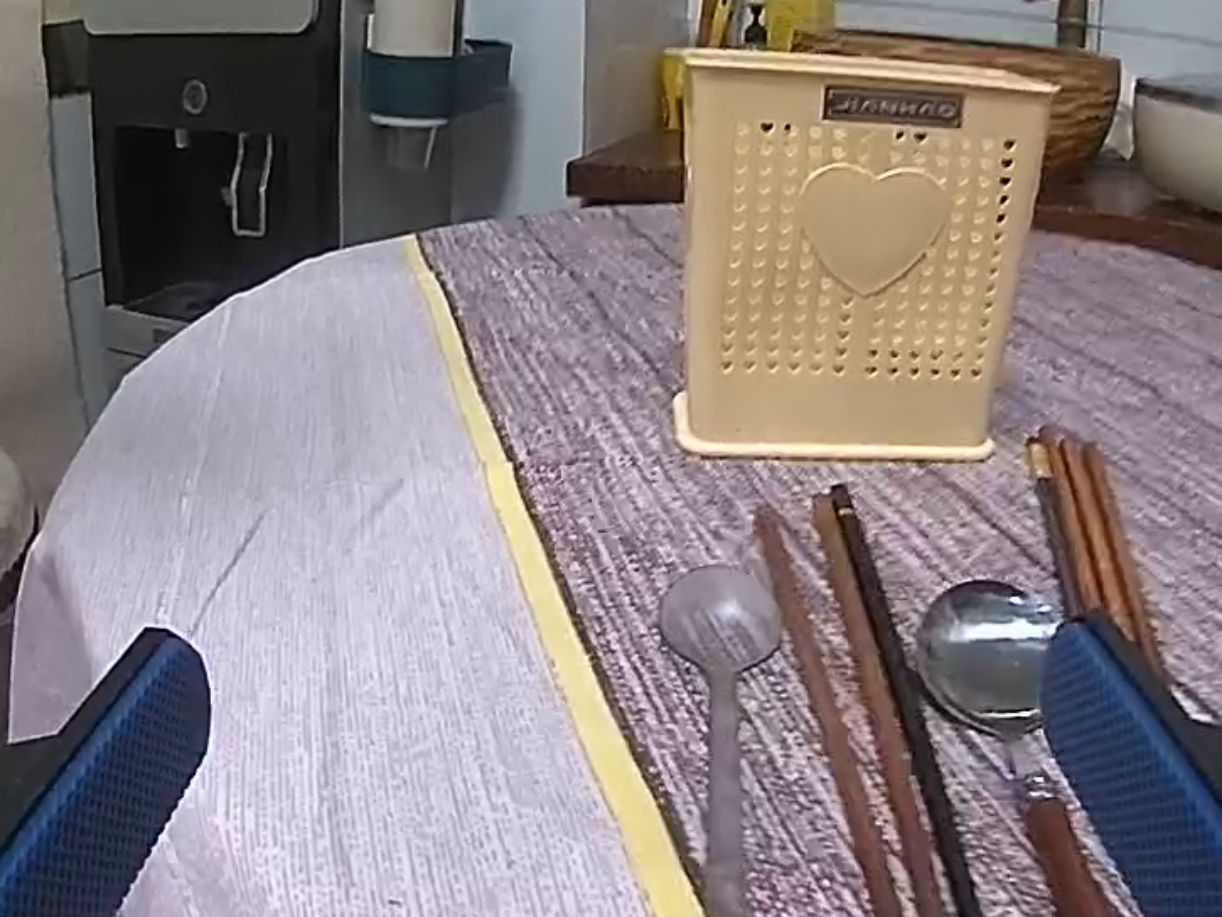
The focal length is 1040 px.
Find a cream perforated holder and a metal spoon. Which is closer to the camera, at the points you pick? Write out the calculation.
Cream perforated holder: pixel (857, 198), depth ≈ 37.2 cm
Metal spoon: pixel (717, 616), depth ≈ 28.7 cm
Compare the depths: 28.7 < 37.2
Closer: metal spoon
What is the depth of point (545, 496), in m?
0.370
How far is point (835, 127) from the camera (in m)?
0.363
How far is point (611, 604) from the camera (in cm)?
30.8
